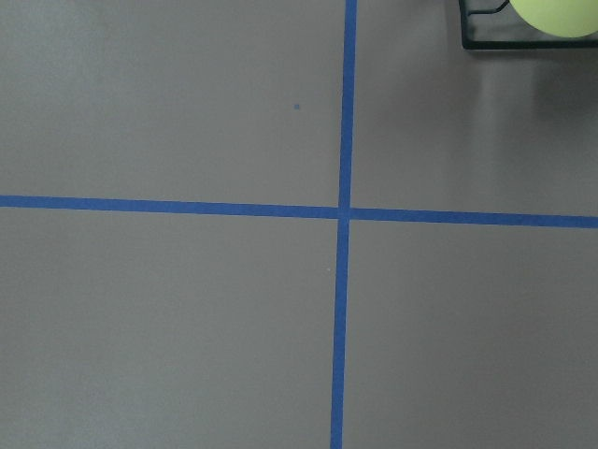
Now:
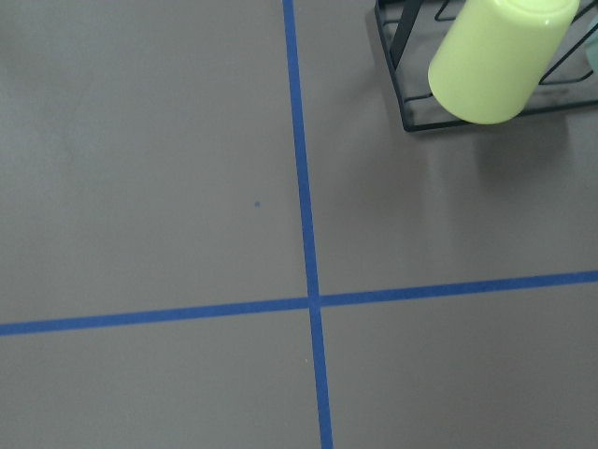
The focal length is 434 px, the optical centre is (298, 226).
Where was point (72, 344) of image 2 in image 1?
[96, 226]
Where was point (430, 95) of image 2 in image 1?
[497, 10]
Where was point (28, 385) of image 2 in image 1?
[50, 261]
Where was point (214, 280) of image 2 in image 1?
[245, 179]
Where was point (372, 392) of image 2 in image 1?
[390, 309]
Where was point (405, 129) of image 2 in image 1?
[464, 45]
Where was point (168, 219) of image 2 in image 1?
[204, 111]
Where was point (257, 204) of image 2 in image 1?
[297, 106]
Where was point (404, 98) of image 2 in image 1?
[467, 10]
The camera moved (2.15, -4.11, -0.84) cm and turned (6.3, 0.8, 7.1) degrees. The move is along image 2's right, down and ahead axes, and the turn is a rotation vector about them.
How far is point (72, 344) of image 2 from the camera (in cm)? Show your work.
In image 1: (96, 226)
Lens distortion: small
With the camera's turn undone = (96, 226) rotated by (-6.3, -0.8, -7.1) degrees = (91, 300)
Disparity in y = 300 - 344 = -44 px
Pixels from centre = 300 - 226 = 74 px
Depth = (focal length · move down - pixels from centre · move ahead) / disparity = (434 · (-4.11) - 74 · (-0.84)) / (-44) = (-1783.74 - (-62.16)) / (-44) = -1721.58 / (-44) = 39.1 cm
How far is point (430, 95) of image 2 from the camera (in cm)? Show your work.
In image 1: (497, 10)
Lens distortion: small
With the camera's turn undone = (497, 10) rotated by (-6.3, -0.8, -7.1) degrees = (456, 47)
Disparity in y = 47 - 95 = -48 px
Pixels from centre = 47 - 226 = -179 px
Depth = (focal length · move down - pixels from centre · move ahead) / disparity = (434 · (-4.11) - (-179) · (-0.84)) / (-48) = (-1783.74 - 150.36) / (-48) = -1934.1 / (-48) = 40.3 cm
